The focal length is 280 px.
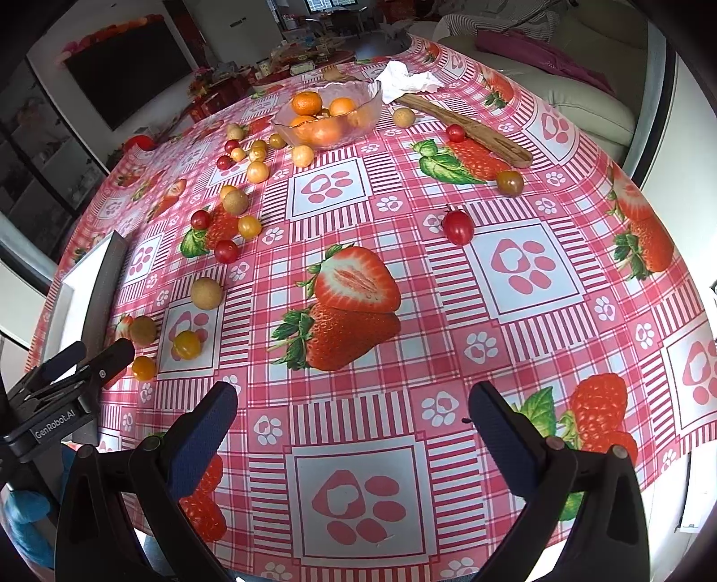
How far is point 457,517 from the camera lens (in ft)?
0.326

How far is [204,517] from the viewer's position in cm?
12.0

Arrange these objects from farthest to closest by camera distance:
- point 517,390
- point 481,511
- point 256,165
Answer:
point 256,165, point 517,390, point 481,511

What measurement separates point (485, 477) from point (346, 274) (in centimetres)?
14.8

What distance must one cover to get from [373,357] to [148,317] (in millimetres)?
202

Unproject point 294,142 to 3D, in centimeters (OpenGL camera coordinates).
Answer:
(-5.9, 17.0, -24.5)

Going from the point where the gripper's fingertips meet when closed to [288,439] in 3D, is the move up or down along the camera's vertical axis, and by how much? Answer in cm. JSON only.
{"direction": "down", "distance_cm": 3.9}

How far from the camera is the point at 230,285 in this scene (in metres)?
0.205

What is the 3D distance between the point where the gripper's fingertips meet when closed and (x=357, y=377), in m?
0.019

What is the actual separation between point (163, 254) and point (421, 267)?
0.905 feet

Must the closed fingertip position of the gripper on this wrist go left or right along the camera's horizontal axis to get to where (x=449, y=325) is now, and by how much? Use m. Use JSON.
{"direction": "right", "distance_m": 0.054}

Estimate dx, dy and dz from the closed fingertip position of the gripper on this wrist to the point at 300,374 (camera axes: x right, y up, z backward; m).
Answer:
(-0.031, -0.004, -0.028)

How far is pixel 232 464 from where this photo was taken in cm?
13.9

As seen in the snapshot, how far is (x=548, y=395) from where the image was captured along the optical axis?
0.115 m

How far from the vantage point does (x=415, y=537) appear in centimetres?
9.9

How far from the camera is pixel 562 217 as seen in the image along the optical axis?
0.160 meters

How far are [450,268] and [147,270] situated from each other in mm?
314

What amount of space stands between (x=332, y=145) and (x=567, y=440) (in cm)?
31.0

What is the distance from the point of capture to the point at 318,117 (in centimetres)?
26.0

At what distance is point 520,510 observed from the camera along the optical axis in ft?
0.298

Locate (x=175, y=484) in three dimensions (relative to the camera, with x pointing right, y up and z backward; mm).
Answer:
(-48, -49, -52)

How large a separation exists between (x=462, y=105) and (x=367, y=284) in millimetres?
290

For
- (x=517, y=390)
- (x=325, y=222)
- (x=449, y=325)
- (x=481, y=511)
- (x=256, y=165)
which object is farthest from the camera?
(x=256, y=165)

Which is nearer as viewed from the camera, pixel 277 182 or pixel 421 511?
pixel 421 511

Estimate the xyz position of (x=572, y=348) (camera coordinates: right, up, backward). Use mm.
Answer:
(129, -25, -121)

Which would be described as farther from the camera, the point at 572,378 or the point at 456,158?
the point at 456,158
